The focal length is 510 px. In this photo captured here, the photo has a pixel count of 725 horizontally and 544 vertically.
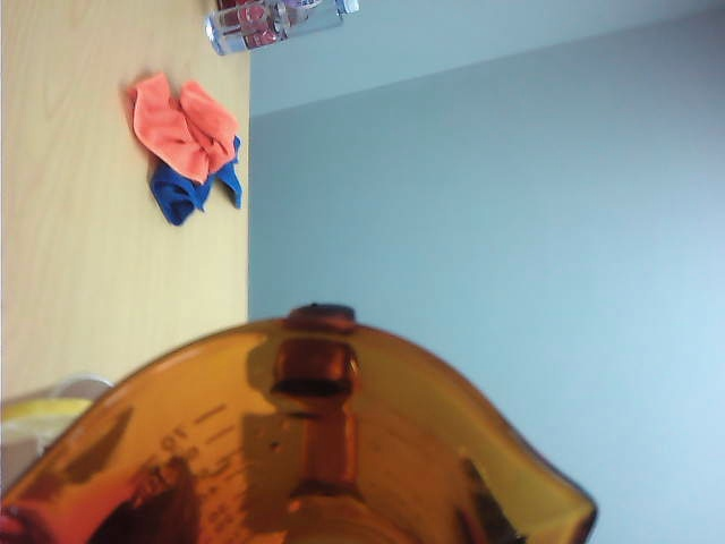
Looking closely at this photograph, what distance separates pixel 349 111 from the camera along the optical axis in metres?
2.430

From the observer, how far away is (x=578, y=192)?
6.331ft

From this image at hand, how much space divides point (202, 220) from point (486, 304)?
1.347m

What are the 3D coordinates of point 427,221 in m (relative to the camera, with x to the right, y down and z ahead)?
(0.235, -0.195, 2.059)

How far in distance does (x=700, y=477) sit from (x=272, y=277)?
160.5 cm

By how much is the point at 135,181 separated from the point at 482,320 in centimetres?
146.3

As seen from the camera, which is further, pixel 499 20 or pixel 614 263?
pixel 499 20

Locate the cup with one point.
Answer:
[317, 431]

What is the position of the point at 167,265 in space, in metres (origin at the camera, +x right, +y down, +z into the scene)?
(-0.224, -0.005, 0.574)

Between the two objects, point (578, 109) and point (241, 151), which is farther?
point (578, 109)

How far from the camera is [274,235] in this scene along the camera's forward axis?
87.94 inches

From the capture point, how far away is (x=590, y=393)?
1631 mm

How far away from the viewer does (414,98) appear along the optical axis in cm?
235.4

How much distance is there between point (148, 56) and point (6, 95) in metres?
0.257

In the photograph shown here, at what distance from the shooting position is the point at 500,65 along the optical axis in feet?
7.499

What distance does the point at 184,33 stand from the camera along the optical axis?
0.725 m

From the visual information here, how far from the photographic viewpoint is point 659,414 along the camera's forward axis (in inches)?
61.18

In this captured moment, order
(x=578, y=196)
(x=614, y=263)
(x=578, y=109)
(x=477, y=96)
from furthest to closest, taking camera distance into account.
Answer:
1. (x=477, y=96)
2. (x=578, y=109)
3. (x=578, y=196)
4. (x=614, y=263)
